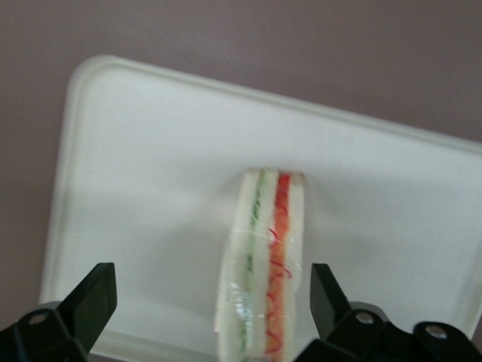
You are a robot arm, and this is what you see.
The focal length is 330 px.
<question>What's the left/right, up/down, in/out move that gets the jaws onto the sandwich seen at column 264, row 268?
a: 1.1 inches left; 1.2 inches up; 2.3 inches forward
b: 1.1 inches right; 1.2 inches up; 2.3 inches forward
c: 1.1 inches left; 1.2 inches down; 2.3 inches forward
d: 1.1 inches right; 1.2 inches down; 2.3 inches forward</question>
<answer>d</answer>
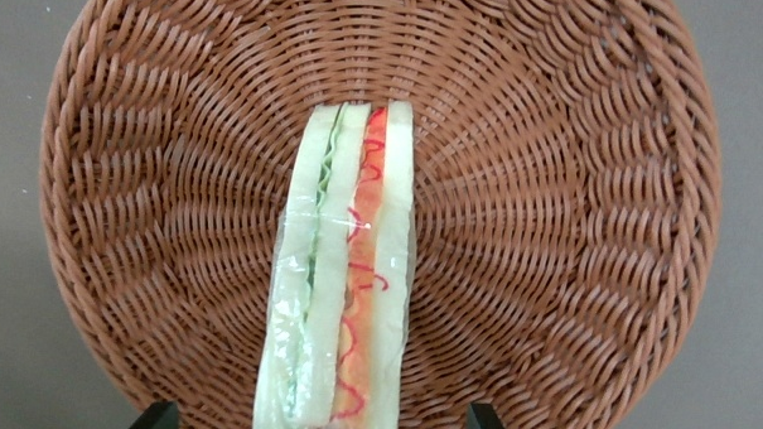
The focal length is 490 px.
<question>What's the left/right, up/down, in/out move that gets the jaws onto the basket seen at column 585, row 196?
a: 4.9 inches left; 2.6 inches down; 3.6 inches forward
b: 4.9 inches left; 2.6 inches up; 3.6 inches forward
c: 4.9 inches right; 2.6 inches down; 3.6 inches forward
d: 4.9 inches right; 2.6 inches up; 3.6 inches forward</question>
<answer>d</answer>
